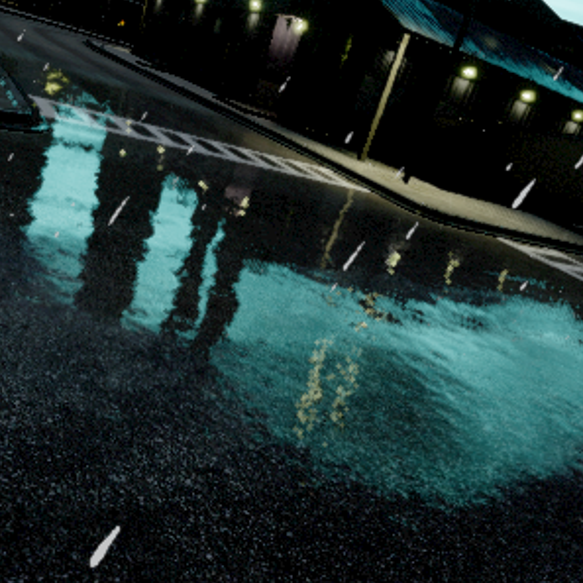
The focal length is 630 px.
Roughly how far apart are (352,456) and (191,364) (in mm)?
1644

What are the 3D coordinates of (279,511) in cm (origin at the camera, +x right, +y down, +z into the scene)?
(-9, 145, 420)

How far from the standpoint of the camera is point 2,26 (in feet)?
130

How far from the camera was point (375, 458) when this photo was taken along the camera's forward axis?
5.23 metres

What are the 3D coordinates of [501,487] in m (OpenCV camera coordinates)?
(1.77, 1.66, 5.48)

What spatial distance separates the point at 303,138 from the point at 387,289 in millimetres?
19468

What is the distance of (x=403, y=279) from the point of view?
1111 centimetres

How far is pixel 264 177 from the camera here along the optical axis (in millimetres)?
16553

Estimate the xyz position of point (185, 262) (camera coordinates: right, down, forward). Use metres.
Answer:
(-1.41, -0.40, 8.23)

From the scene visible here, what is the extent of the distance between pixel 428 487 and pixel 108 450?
253cm

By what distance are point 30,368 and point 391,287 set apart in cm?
671

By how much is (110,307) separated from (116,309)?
0.21ft

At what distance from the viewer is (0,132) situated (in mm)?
11746

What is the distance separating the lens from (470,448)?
596 centimetres

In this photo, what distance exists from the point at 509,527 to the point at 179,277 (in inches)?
177

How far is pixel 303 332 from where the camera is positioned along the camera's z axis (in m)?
7.27

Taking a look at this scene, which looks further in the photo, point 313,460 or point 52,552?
point 313,460

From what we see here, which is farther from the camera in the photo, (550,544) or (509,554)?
(550,544)

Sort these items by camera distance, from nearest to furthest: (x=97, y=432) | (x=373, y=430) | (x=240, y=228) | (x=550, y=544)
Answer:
1. (x=97, y=432)
2. (x=550, y=544)
3. (x=373, y=430)
4. (x=240, y=228)

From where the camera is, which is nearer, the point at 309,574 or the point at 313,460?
the point at 309,574

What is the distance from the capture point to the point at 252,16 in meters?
35.9

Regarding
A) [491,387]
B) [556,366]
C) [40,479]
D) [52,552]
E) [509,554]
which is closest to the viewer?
[52,552]

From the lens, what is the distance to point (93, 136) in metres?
14.3
